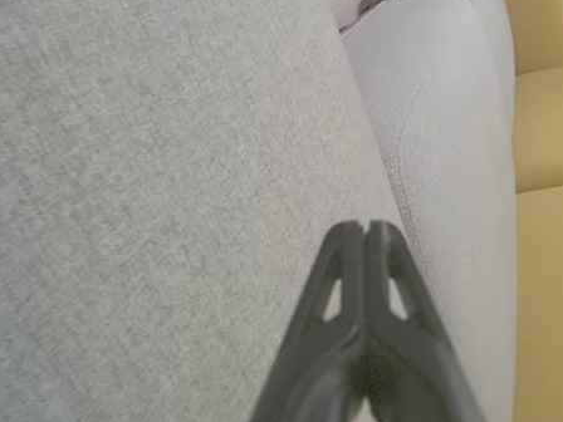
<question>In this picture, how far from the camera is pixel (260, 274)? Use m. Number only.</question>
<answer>0.238</answer>
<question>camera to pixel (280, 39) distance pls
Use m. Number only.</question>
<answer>0.300</answer>
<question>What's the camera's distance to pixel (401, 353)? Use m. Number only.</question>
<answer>0.072</answer>
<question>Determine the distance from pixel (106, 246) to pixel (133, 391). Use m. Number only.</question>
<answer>0.040</answer>
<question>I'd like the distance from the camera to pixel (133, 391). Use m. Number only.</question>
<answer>0.175</answer>
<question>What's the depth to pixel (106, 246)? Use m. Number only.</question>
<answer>0.174</answer>
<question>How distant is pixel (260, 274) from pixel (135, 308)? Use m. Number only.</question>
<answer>0.067</answer>
